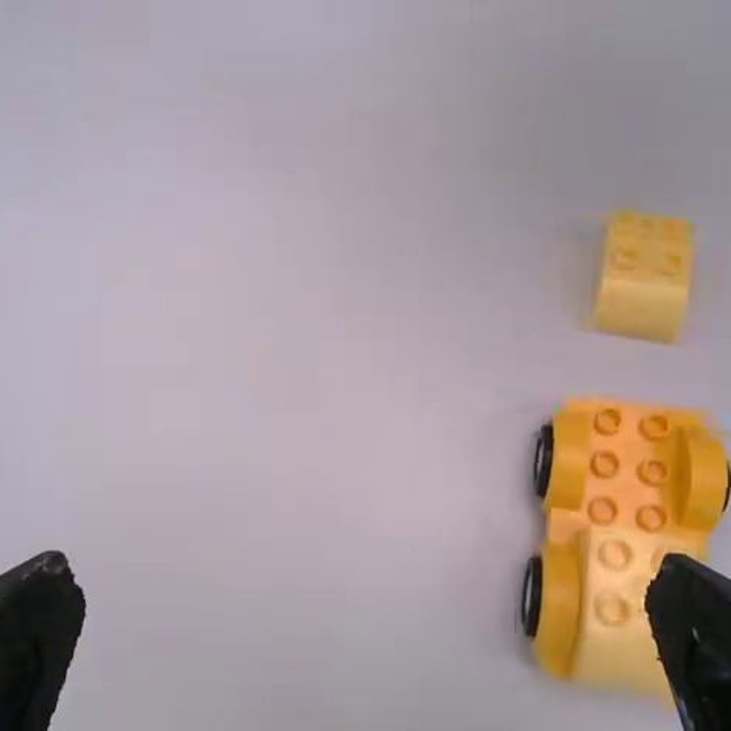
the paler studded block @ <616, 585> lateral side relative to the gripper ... right
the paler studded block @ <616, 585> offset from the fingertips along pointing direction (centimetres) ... 6.2
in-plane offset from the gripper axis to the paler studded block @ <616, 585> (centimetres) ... right 7.8; down 6.5
